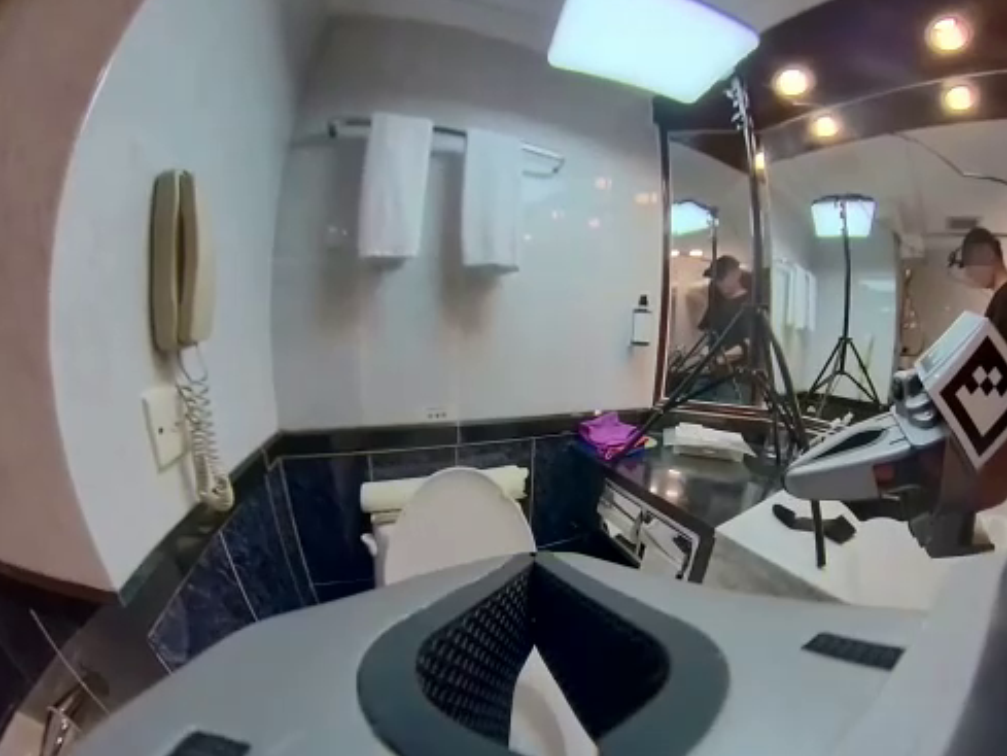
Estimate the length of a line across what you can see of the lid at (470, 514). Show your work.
True size ≈ 27.4 cm
Edge pixels: (393, 531), (516, 504)
Size in the image = √((516 − 393)² + (531 − 504)²) = 126 px
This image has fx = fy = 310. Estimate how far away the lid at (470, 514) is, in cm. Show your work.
Distance from the camera = focal length × true size / size in the image = 310 × 27.4 / 126 = 67.4 cm
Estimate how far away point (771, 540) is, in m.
0.44
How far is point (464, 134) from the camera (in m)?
0.63
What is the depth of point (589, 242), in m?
0.88
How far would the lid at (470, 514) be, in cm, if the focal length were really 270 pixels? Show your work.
Distance from the camera = focal length × true size / size in the image = 270 × 27.4 / 126 = 58.7 cm
